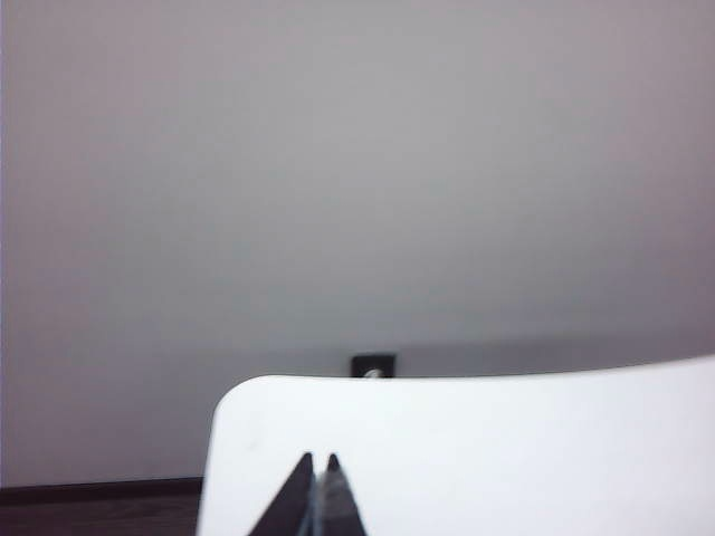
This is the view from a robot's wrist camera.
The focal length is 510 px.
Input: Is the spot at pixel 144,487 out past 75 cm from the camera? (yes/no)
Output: Yes.
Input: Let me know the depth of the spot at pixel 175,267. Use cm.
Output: 83.6 cm.
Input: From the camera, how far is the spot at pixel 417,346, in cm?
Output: 97.5 cm.
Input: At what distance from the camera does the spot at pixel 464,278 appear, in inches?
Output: 35.2 in.
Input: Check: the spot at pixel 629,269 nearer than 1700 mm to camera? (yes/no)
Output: Yes.
